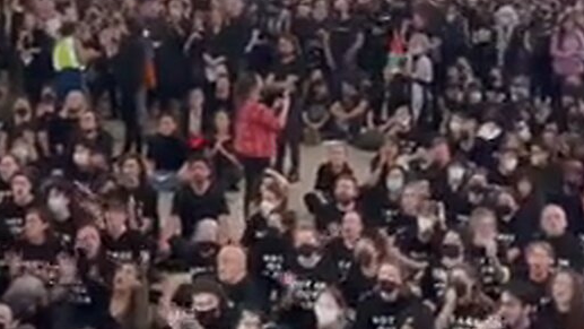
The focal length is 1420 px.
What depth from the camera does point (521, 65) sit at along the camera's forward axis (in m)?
11.8

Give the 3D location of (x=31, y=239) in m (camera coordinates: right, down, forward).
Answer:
(-1.26, 0.36, 6.93)

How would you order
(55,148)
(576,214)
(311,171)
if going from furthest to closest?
(311,171) → (55,148) → (576,214)

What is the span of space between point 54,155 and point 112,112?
1.98 m

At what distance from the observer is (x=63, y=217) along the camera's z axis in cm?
740

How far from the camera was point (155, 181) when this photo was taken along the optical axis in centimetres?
994

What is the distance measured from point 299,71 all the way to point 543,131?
270cm

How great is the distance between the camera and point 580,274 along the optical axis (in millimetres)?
6372

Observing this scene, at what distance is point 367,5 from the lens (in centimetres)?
1059

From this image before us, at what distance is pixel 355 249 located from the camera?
688cm

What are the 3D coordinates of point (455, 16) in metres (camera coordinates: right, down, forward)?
(1.25, -1.13, 10.83)

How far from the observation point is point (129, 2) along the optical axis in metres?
10.7

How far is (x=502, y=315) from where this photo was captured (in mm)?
6014

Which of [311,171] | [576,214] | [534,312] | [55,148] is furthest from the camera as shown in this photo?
[311,171]

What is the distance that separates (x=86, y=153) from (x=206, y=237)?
6.21ft

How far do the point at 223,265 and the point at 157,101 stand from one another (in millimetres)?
5400

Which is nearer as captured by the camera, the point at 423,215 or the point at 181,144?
the point at 423,215

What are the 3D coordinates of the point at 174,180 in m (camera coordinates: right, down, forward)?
(-0.82, 0.11, 9.99)

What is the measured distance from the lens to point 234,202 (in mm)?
9894

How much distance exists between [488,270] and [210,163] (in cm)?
264

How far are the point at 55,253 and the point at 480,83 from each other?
5855 millimetres

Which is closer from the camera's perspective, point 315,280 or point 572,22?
point 315,280

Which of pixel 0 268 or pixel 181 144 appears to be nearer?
pixel 0 268
